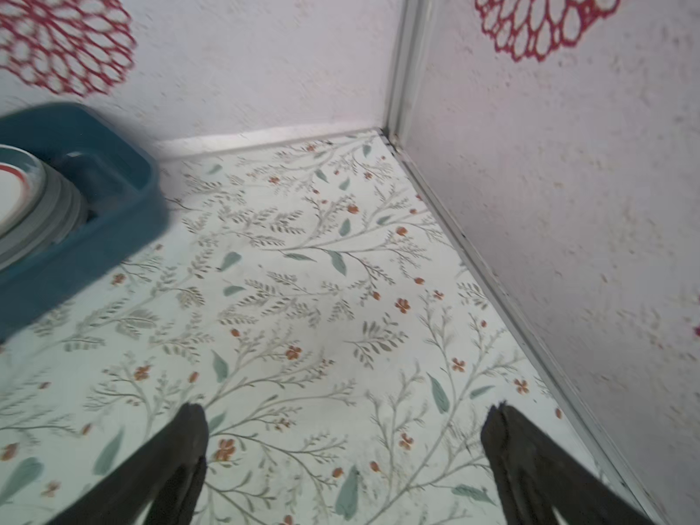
camera range gap the surface at (446, 213) over the surface at (236, 445)	23.4 cm.
camera range gap the surface at (161, 210) over the surface at (667, 423)	7.9 cm.
camera range gap the surface at (460, 280) over the surface at (400, 408)	8.1 cm.
the surface at (576, 77) camera range	26.5 cm.
